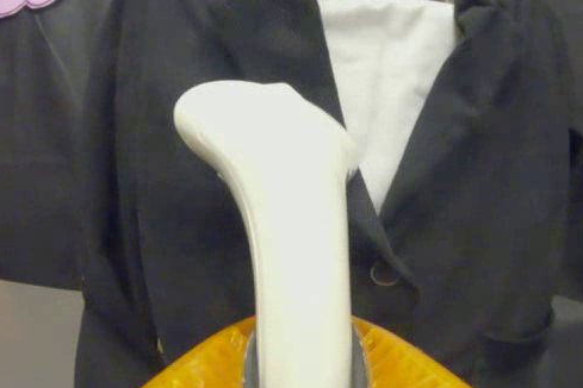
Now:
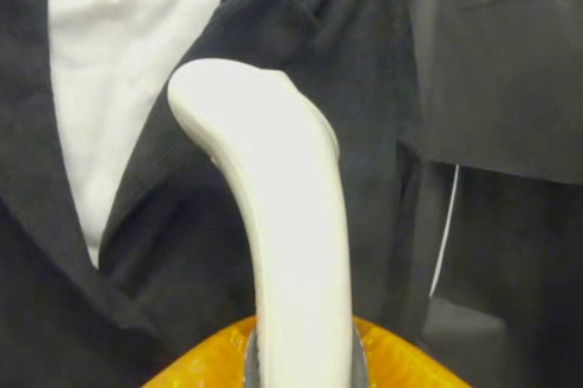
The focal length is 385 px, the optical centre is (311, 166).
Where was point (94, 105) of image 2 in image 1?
[368, 93]
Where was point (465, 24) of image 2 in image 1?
[566, 31]
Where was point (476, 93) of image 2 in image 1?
[582, 94]
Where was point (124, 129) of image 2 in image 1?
[396, 114]
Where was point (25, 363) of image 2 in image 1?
hidden
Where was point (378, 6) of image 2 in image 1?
[547, 24]
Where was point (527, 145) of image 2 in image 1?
out of view
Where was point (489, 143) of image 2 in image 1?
out of view
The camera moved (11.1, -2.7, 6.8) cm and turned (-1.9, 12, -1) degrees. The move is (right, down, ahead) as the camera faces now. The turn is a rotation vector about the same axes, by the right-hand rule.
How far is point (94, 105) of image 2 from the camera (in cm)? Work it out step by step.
Same point in image 1: (368, 93)
Lens distortion: too large to triangulate
Depth ≈ 18.7 cm
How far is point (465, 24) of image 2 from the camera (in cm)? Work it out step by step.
Same point in image 1: (566, 31)
Lens distortion: too large to triangulate
Depth ≈ 69.0 cm
